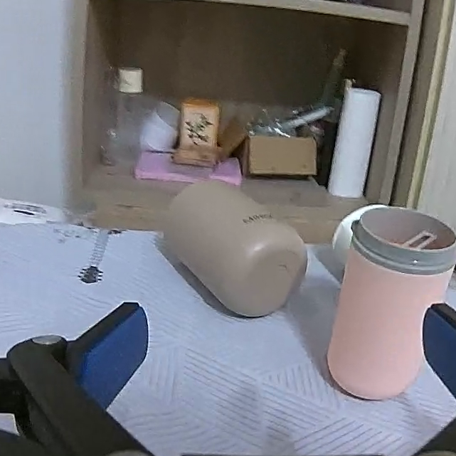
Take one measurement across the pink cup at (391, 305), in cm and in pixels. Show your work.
Real size ≈ 12.0 cm
Edges: (373, 399), (411, 210)
Apparent size = √((411 − 373)² + (399 − 210)²) = 193 px
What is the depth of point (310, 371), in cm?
34.1
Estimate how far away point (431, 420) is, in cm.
30.2
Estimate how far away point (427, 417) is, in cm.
30.7
